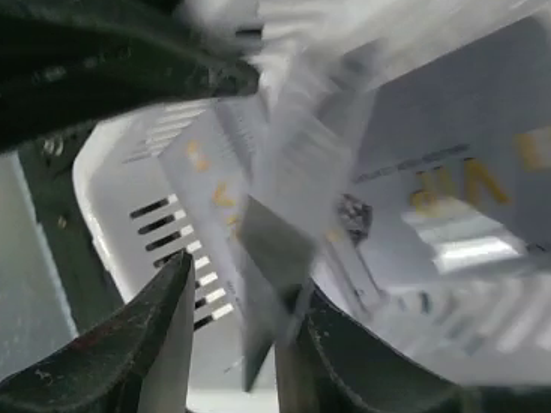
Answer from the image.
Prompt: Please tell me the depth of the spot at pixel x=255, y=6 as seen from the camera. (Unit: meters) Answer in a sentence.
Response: The spot at pixel x=255, y=6 lies at roughly 0.137 meters from the camera.

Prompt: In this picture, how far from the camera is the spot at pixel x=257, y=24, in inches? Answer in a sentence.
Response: In this image, the depth of the spot at pixel x=257, y=24 is roughly 5.8 inches.

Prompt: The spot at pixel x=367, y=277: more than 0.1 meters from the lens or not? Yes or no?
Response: yes

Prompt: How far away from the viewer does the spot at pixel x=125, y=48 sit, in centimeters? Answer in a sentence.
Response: Seen from the camera, the spot at pixel x=125, y=48 lies at a depth of 13.4 centimeters.

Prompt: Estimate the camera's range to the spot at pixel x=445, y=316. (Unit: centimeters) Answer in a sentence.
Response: Seen from the camera, the spot at pixel x=445, y=316 lies at a depth of 21.9 centimeters.

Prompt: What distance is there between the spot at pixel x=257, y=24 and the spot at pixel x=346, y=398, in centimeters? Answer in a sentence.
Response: The distance separating the spot at pixel x=257, y=24 and the spot at pixel x=346, y=398 is roughly 10.6 centimeters.

